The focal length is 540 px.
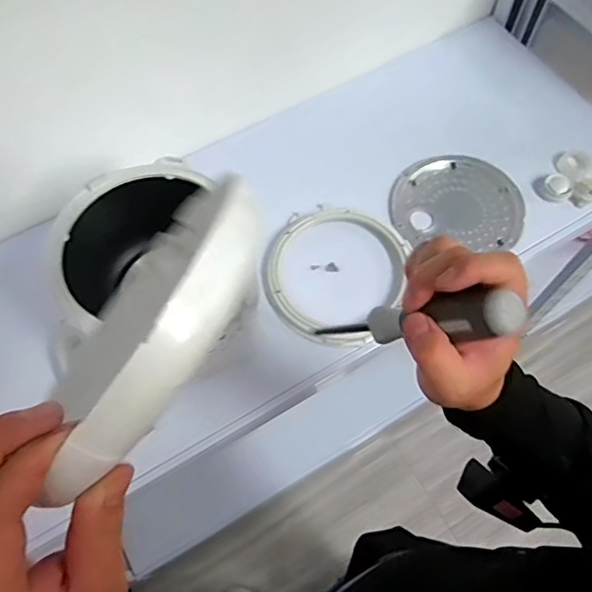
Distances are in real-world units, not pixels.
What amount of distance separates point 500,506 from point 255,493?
39.86 inches

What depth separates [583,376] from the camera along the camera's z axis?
203.8 centimetres

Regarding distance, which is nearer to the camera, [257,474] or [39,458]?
[39,458]

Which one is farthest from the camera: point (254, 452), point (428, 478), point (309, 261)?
point (428, 478)

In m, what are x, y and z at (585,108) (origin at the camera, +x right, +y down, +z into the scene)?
(0.472, -0.306, 0.878)

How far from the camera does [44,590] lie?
0.22 metres

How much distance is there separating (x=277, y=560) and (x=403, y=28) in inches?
54.46

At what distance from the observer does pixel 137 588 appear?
1.42m

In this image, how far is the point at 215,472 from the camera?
1.34 metres

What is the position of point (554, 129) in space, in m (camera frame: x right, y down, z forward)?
(0.453, -0.292, 0.944)

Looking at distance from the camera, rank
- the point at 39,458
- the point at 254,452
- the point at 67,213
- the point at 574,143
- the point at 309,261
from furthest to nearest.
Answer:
the point at 254,452 > the point at 574,143 > the point at 309,261 > the point at 67,213 > the point at 39,458

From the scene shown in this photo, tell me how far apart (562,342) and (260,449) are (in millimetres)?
1288

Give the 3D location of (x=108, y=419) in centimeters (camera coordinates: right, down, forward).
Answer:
(-7.3, 4.8, 21.0)

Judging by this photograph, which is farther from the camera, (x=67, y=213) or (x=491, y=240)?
(x=491, y=240)

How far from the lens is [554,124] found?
0.94 meters

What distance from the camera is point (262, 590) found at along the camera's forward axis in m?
1.50

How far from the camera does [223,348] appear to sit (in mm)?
706

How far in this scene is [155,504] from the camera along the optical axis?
1.30 metres

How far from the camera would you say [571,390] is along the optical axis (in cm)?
204.4

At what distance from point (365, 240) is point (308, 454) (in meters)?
0.75

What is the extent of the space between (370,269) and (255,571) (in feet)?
3.72

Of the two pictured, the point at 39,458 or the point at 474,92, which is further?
the point at 474,92

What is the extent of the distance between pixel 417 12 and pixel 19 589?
3.423ft
